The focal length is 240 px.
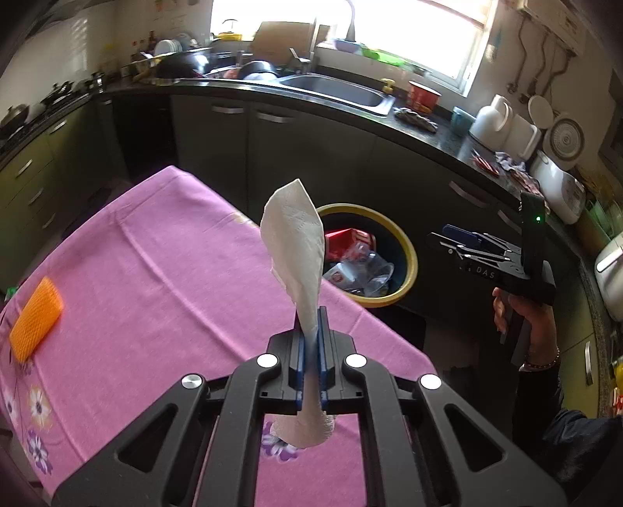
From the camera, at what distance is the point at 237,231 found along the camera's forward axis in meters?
0.343

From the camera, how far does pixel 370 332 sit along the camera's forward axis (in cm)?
28.0

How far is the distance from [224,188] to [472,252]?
3.150ft

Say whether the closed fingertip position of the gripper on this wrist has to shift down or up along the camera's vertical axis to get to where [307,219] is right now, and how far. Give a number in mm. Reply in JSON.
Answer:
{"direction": "up", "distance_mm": 50}

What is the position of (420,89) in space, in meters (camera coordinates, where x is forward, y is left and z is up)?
(0.681, -0.427, 0.638)

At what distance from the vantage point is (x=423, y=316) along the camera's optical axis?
1051mm

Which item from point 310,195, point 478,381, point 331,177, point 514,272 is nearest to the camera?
point 514,272

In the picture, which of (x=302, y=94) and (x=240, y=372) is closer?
(x=240, y=372)

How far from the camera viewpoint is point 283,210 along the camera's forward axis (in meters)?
0.102

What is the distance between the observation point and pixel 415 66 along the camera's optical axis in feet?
2.479

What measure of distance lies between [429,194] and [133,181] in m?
1.689

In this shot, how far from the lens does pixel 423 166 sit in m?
0.568

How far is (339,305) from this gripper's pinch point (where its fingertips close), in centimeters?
17.3

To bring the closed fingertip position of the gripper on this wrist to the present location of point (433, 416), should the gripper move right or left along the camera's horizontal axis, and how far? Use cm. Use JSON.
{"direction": "right", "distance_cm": 3.2}

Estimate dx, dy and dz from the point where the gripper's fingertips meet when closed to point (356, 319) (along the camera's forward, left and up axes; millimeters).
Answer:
(158, -59, -44)

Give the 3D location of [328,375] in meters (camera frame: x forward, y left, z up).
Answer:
(0.070, -0.006, -0.038)

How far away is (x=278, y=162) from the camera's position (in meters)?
0.758

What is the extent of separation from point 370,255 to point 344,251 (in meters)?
0.059

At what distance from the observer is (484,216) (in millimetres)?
571

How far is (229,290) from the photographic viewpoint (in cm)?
28.5

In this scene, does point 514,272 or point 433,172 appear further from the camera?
point 433,172

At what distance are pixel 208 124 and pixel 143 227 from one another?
61.8 centimetres

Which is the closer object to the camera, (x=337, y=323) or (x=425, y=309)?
(x=337, y=323)

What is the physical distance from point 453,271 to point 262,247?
764mm

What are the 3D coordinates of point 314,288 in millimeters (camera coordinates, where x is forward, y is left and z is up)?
(97, -2, -13)

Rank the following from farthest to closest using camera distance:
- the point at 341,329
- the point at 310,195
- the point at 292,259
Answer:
the point at 310,195, the point at 341,329, the point at 292,259

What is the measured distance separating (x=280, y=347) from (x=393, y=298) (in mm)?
320
